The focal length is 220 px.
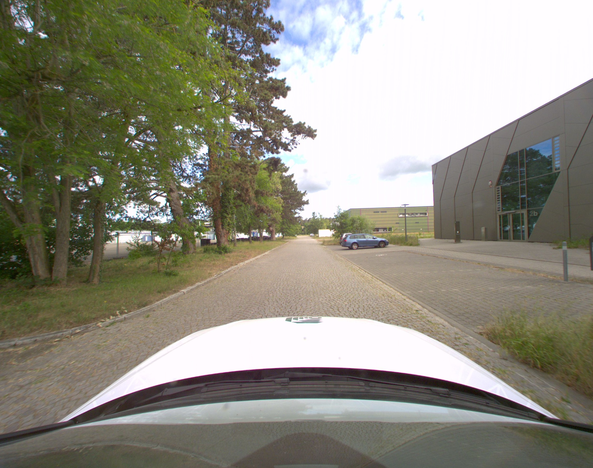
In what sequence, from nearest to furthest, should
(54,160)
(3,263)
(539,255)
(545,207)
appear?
(54,160), (3,263), (539,255), (545,207)

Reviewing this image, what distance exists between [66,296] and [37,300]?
49 centimetres

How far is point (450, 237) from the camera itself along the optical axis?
2689cm

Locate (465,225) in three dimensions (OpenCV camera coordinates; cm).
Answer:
(1800, -76, 2425)

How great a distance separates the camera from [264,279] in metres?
8.00

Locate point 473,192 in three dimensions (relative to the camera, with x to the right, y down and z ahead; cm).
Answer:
(1788, -412, 2293)

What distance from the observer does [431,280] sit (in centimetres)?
718

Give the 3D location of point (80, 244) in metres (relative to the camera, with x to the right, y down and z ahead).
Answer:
(-7.34, 0.38, 7.40)

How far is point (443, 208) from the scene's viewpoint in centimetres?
2806

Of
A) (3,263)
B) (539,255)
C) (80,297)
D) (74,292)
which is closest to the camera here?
(80,297)

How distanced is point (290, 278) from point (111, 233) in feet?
22.0

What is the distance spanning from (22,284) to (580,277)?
1535 cm

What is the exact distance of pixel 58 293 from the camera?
18.5ft

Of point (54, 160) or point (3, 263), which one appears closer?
point (54, 160)

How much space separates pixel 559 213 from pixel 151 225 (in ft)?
100

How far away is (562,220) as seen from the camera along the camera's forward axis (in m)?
15.1

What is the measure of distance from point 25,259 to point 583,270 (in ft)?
57.1

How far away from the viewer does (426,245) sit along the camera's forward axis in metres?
21.1

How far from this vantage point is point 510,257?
35.2 feet

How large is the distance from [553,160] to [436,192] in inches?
542

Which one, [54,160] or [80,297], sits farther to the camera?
[80,297]

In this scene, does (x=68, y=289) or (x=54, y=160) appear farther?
(x=68, y=289)

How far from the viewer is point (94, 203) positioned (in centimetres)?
853
